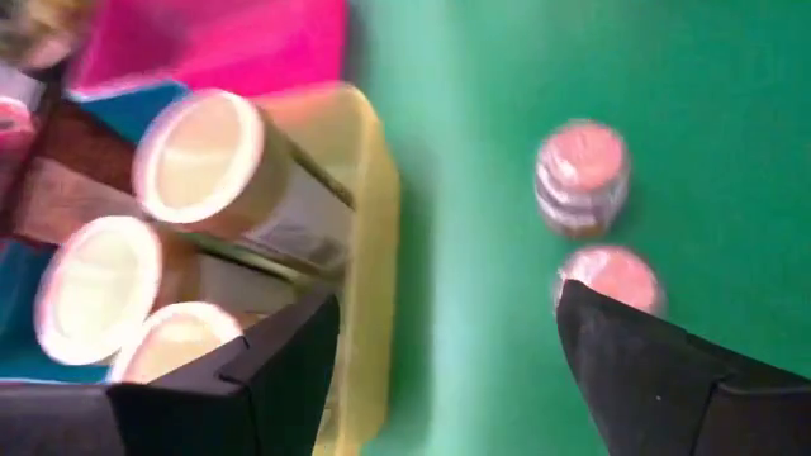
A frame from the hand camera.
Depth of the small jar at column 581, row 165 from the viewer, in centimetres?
Looks like 20.4 centimetres.
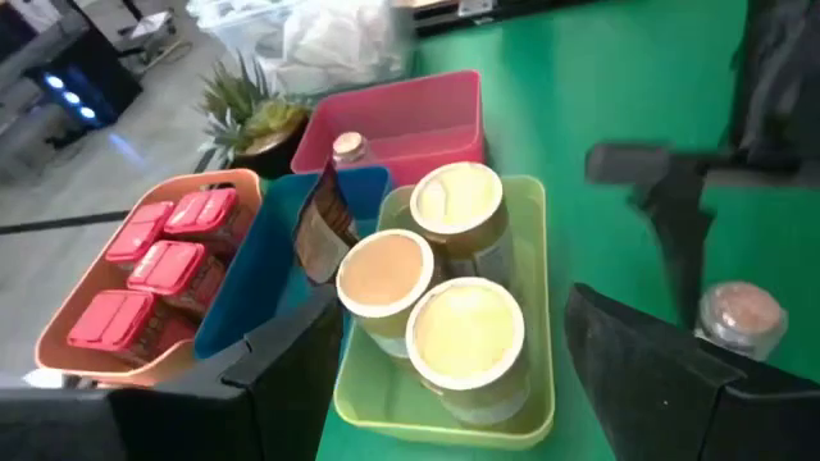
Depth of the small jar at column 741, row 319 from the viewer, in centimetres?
Looks like 23.1 centimetres.
